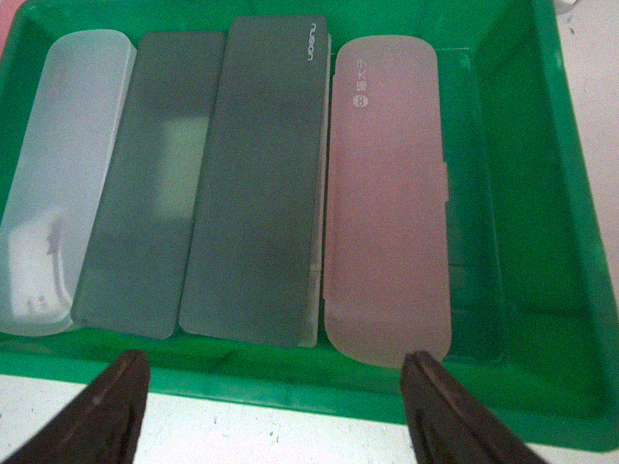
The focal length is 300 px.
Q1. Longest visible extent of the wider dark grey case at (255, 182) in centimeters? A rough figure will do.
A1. Around 21 centimeters.

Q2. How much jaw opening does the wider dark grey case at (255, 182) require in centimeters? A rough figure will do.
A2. Around 8 centimeters.

